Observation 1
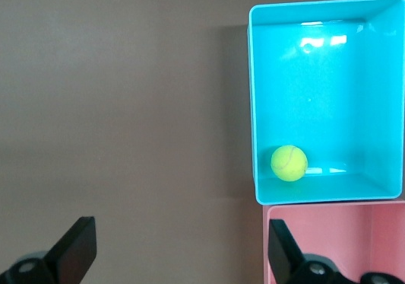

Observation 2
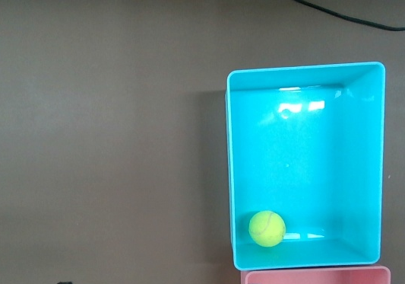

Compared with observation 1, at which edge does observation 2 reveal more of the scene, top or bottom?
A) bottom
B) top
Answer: B) top
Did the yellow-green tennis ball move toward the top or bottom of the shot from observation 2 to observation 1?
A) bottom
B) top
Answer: B) top
